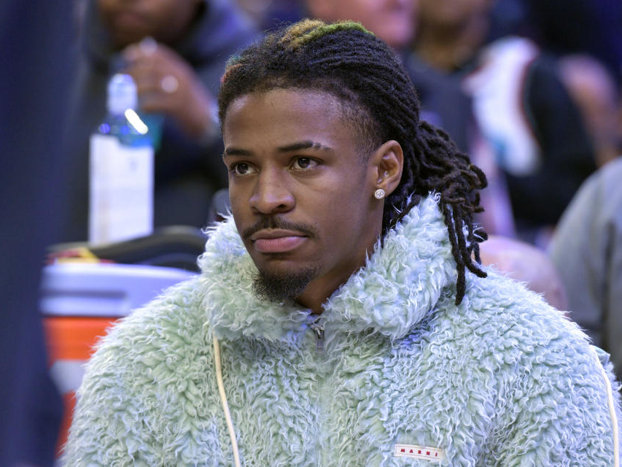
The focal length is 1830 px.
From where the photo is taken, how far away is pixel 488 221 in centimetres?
732

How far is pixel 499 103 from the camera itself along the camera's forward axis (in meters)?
8.01

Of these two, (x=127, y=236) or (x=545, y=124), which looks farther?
(x=545, y=124)

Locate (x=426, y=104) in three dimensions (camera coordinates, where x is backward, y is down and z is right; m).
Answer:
(-7.26, -0.51, 0.46)

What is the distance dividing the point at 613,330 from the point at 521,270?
3.98 ft

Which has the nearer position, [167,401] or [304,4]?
[167,401]

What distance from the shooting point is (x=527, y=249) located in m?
5.22

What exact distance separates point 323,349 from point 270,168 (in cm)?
43

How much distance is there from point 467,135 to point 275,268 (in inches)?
158

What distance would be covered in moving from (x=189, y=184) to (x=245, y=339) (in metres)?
2.58

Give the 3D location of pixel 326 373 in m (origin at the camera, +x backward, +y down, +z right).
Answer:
(-3.68, 0.28, 0.03)

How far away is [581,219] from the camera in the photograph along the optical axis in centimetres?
638

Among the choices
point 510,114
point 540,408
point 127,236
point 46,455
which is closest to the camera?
point 46,455

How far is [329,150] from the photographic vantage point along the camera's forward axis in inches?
137

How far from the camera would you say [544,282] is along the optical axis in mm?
5076

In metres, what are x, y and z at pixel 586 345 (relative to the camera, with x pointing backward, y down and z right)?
(-3.55, 0.22, 0.53)

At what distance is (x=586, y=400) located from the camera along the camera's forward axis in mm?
3403

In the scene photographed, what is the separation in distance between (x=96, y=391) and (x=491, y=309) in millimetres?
793

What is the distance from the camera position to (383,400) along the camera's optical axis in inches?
136

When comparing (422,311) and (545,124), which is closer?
(422,311)

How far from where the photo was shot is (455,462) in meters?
3.34

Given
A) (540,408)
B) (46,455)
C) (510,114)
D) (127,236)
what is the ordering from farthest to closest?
(510,114) > (127,236) > (540,408) > (46,455)

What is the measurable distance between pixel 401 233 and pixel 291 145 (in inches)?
14.8
